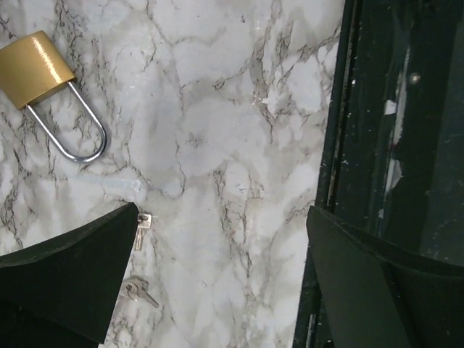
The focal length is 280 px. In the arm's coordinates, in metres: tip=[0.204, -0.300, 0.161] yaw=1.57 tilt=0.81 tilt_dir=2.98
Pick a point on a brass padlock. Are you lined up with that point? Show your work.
Brass padlock: at (34, 70)
Where the gripper would land if it went straight down: (204, 184)
Gap right in the picture ≈ -0.144 m
Gap up in the picture ≈ 0.103 m
Picture right, in the arm's axes = (cos(yaw), sin(yaw)) = (cos(1.57), sin(1.57)) = (0.001, 1.000)
Picture up, in the arm's axes = (-sin(yaw), cos(yaw)) = (-1.000, 0.001)
Move = gap right × picture right + gap up × picture up = -0.144 × (0.001, 1.000) + 0.103 × (-1.000, 0.001) = (-0.103, -0.144) m
Goal = tip + move = (0.204, -0.300) + (-0.103, -0.144) = (0.101, -0.444) m
Distance to move = √((-0.103)² + (-0.144)²) = 0.177 m
Lined up (within 0.02 m)? 0.177 ≥ 0.02, so no
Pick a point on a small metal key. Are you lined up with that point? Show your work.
Small metal key: at (143, 219)
Where the gripper would land if it went straight down: (204, 184)
Gap right in the picture ≈ -0.062 m
Gap up in the picture ≈ -0.034 m
Picture right, in the arm's axes = (cos(yaw), sin(yaw)) = (cos(1.57), sin(1.57)) = (0.001, 1.000)
Picture up, in the arm's axes = (-sin(yaw), cos(yaw)) = (-1.000, 0.001)
Move = gap right × picture right + gap up × picture up = -0.062 × (0.001, 1.000) + (-0.034) × (-1.000, 0.001) = (0.034, -0.062) m
Goal = tip + move = (0.204, -0.300) + (0.034, -0.062) = (0.238, -0.362) m
Distance to move = √(0.034² + (-0.062)²) = 0.071 m
Lined up (within 0.02 m)? 0.071 ≥ 0.02, so no
